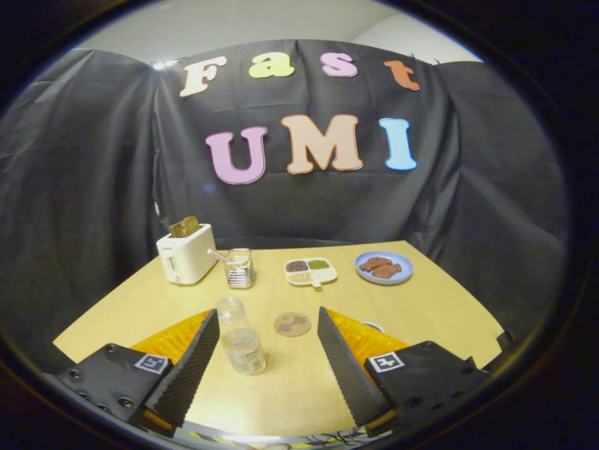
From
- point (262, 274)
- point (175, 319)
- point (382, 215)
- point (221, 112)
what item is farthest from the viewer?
point (382, 215)

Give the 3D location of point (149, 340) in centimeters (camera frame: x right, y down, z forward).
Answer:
(-8.1, 7.4, 7.2)

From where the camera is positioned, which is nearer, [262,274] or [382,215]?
[262,274]

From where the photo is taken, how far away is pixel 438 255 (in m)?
0.983

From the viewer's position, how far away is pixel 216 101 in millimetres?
731

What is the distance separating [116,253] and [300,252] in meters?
0.843

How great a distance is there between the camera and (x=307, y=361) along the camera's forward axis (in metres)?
0.290

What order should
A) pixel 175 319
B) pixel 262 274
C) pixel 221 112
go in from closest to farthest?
pixel 175 319
pixel 262 274
pixel 221 112

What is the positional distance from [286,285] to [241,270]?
0.132 metres

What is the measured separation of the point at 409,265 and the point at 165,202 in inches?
43.07

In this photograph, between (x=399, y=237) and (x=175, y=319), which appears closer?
(x=175, y=319)

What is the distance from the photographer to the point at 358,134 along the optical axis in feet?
2.763

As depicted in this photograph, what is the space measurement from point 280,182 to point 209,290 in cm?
60.9

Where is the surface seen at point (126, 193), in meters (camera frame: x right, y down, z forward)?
(-0.806, -0.186, 0.701)

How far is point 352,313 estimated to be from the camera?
0.424 m

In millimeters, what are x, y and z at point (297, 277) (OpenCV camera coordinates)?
(-2, 172, 573)

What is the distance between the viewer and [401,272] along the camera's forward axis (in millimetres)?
565

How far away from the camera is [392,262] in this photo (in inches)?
24.55

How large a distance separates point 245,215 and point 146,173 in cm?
57.4

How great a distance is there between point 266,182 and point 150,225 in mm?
628

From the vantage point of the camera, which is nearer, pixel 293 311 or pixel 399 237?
pixel 293 311

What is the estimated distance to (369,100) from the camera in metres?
0.782

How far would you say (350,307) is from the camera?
0.447 m
